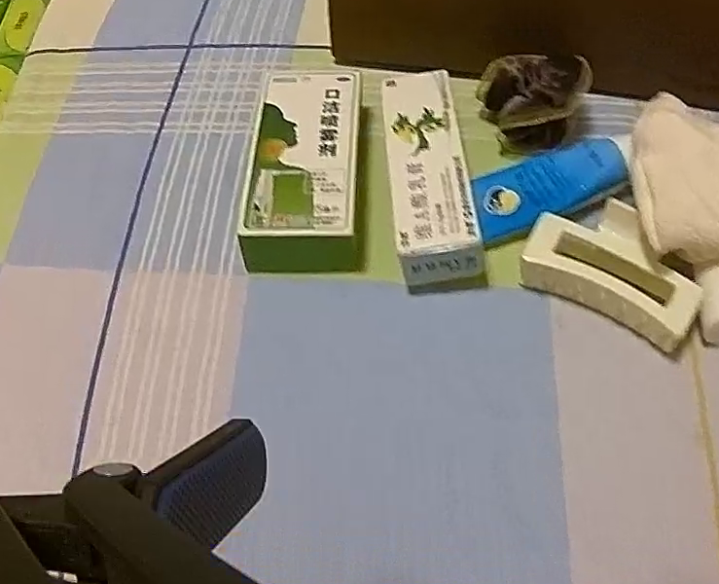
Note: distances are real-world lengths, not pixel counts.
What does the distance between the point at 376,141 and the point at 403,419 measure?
0.167 m

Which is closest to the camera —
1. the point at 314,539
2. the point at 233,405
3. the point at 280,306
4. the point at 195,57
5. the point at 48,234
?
the point at 314,539

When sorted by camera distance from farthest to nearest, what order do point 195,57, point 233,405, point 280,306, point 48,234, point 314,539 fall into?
point 195,57 > point 48,234 > point 280,306 > point 233,405 > point 314,539

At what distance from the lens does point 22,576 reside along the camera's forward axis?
0.227 feet

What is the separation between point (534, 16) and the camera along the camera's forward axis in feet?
1.247

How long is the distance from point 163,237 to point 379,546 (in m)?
0.195

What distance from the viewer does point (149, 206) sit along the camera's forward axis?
0.391m

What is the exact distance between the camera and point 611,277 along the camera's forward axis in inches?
12.57

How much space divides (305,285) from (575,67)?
0.186 meters

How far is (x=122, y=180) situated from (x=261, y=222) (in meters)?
0.114

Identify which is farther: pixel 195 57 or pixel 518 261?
pixel 195 57

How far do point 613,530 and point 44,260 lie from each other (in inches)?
12.56

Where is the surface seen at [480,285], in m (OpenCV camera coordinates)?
(0.059, -0.003, 0.353)

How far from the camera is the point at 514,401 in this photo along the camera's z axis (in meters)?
0.322

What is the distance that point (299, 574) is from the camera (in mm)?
288

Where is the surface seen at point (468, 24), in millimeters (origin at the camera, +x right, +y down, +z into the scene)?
(59, -154, 396)

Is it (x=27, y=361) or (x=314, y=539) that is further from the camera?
(x=27, y=361)

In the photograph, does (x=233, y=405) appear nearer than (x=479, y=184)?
Yes

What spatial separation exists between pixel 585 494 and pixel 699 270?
0.413 feet

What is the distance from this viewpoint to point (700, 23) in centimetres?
35.5

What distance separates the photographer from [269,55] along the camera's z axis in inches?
17.70

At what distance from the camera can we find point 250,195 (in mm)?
351

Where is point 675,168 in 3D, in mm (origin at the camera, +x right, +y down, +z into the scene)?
(146, -57, 311)
